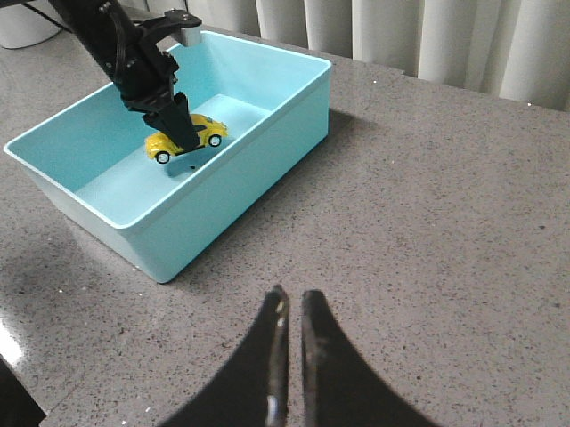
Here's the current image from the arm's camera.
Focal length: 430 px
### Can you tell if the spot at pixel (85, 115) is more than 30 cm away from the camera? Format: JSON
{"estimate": true}

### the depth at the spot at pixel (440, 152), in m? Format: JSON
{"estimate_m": 0.542}

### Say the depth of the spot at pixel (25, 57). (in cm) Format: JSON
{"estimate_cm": 93.6}

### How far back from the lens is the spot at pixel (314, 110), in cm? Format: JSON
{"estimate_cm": 53.5}

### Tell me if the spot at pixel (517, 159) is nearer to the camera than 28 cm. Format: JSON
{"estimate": false}

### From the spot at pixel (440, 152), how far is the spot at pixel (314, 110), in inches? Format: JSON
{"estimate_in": 6.5}

